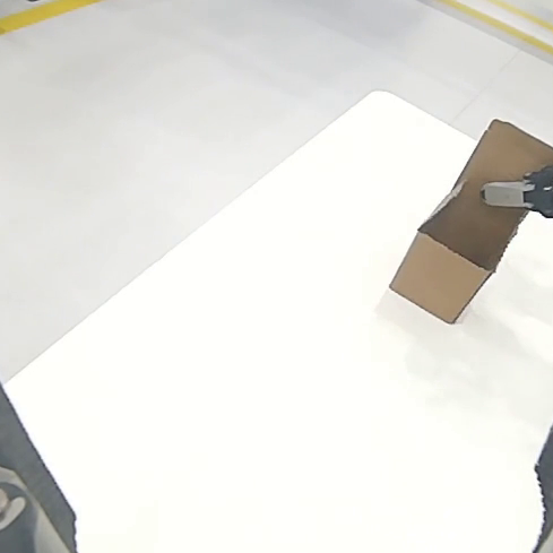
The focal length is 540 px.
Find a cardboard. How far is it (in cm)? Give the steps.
Pixel: (448, 267)
Edges: (421, 307), (526, 134)
Apparent span = √((526 − 421)² + (307 − 134)²) = 202 px
Real span ≈ 19.5 cm
Distance from the camera = focal length × real span ÷ apparent span = 540 × 19.5 ÷ 202 = 52.1 cm
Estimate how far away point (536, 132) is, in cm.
217.2
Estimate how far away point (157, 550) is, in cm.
38.0
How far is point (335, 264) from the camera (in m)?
0.59
